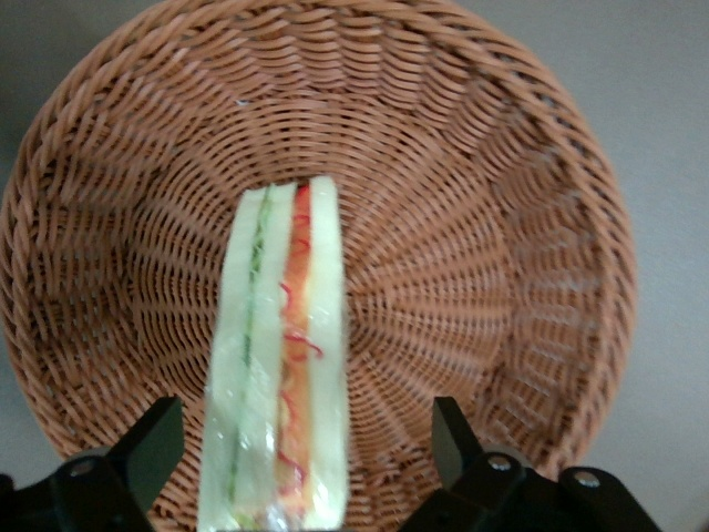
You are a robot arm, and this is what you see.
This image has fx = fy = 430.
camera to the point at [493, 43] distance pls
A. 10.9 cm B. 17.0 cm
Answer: B.
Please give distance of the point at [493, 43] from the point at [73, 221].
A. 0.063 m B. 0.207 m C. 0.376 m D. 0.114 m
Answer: B.
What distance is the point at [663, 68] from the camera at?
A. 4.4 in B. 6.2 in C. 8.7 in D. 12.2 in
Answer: C.
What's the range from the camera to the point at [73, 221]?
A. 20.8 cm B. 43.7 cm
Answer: A.
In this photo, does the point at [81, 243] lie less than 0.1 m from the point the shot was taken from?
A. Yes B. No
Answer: B.
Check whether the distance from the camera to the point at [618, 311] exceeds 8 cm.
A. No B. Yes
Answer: B.
